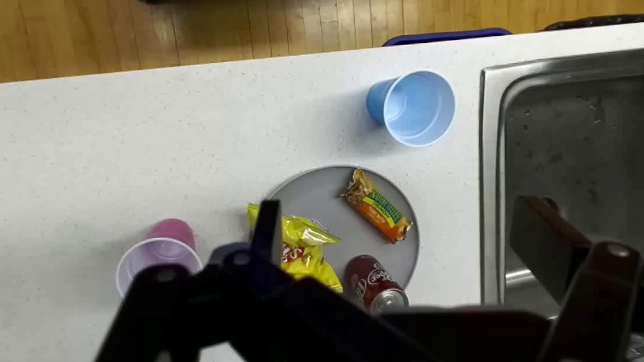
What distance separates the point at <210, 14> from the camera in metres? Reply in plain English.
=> 1.314 m or so.
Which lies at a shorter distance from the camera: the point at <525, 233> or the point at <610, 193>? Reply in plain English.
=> The closer one is the point at <525, 233>.
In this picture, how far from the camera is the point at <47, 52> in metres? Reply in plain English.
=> That's 1.239 m.
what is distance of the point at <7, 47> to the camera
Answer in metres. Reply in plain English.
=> Around 1.213 m.
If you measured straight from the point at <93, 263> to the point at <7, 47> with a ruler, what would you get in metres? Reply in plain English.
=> My estimate is 1.009 m.
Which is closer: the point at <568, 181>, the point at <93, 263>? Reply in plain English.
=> The nearer one is the point at <93, 263>.
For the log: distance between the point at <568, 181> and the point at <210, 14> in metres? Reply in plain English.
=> They're about 1.086 m apart.
